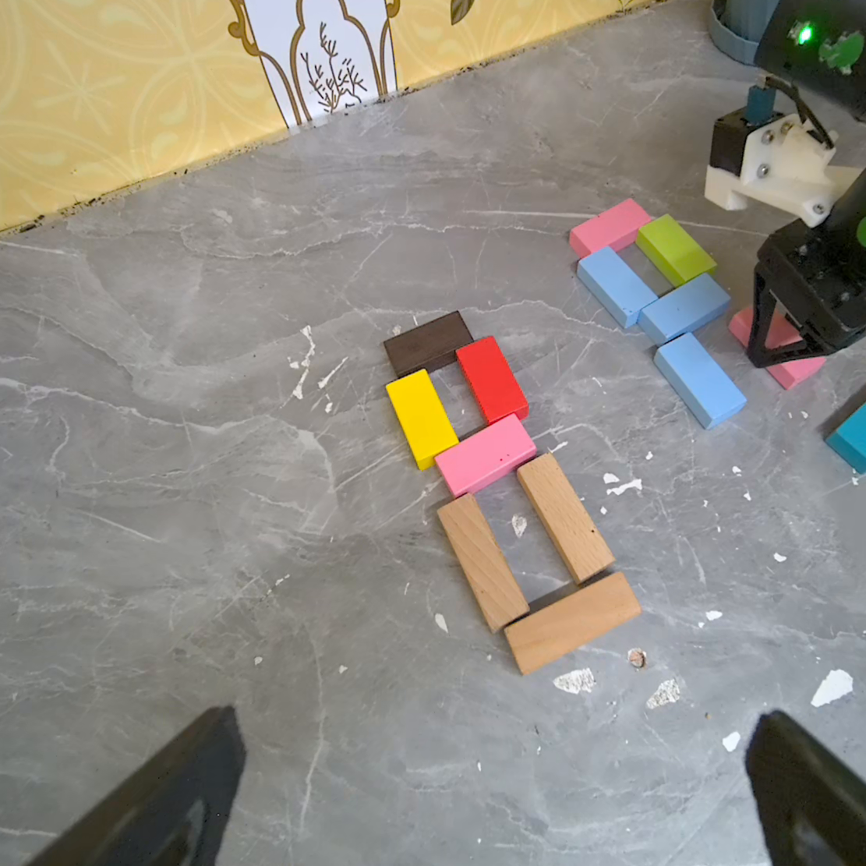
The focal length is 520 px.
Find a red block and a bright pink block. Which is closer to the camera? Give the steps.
Red block: at (489, 374), depth ~ 35.6 cm
Bright pink block: at (613, 228), depth ~ 40.9 cm
Comparison: 35.6 < 40.9
Closer: red block
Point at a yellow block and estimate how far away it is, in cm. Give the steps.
Pixel: (415, 401)
Edges: (404, 377), (438, 453)
Apparent size = sqrt((438 - 404)**2 + (453 - 377)**2) = 83 px
Physical size ~ 5.7 cm
Distance from the camera = focal length * physical size / apparent size = 520 * 5.7 / 83 = 35.7 cm
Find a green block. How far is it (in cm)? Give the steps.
Pixel: (670, 248)
Edges: (647, 224), (697, 276)
Apparent size = sqrt((697 - 647)**2 + (276 - 224)**2) = 72 px
Physical size ~ 5.6 cm
Distance from the camera = focal length * physical size / apparent size = 520 * 5.6 / 72 = 40.4 cm
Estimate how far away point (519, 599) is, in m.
0.29
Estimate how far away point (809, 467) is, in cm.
33.3
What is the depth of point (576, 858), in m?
0.25
